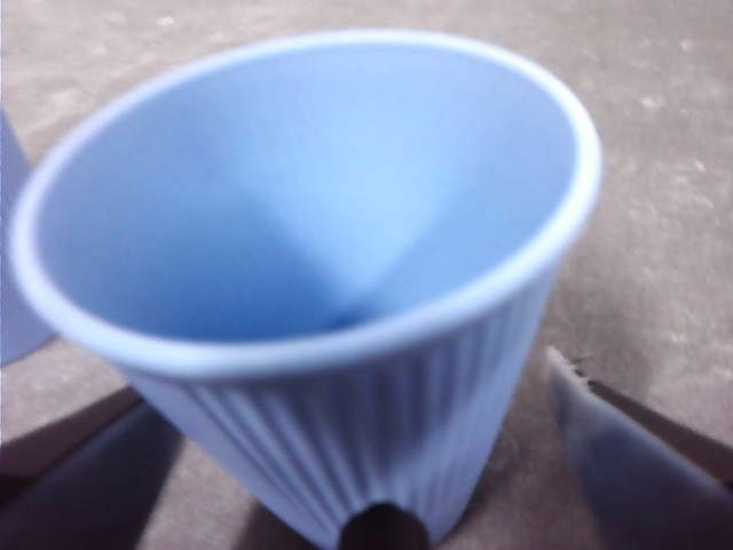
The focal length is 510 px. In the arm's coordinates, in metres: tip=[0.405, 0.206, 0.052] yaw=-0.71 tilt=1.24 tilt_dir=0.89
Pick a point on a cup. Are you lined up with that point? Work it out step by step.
Cup: at (321, 228)
Going straight down, the gripper lands at: (381, 444)
Error right in the picture ≈ -0.013 m
Error up in the picture ≈ 0.023 m
Picture right, in the arm's axes = (cos(yaw), sin(yaw)) = (cos(-0.71), sin(-0.71)) = (0.758, -0.652)
Picture up, in the arm's axes = (-sin(yaw), cos(yaw)) = (0.652, 0.758)
Move = error right * picture right + error up * picture up = -0.013 * (0.758, -0.652) + 0.023 * (0.652, 0.758) = (0.005, 0.026) m
Goal = tip + move = (0.405, 0.206) + (0.005, 0.026) = (0.410, 0.232) m
Length of the move = sqrt(0.005^2 + 0.026^2) = 0.026 m
Lined up (within 0.02 m)? 0.026 >= 0.02, so no
